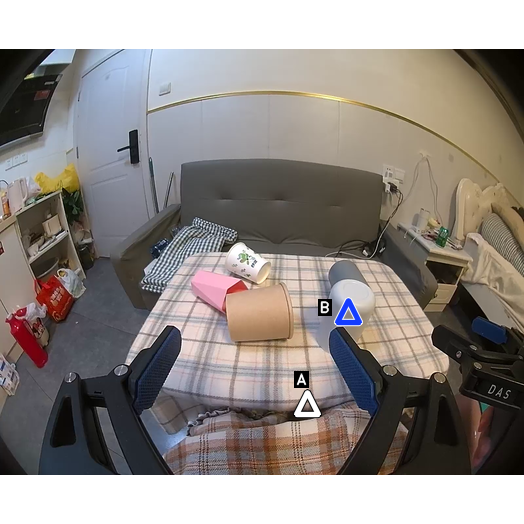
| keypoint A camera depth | 8.5 in |
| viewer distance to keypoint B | 9.2 in |
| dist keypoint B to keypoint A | 5.2 in |
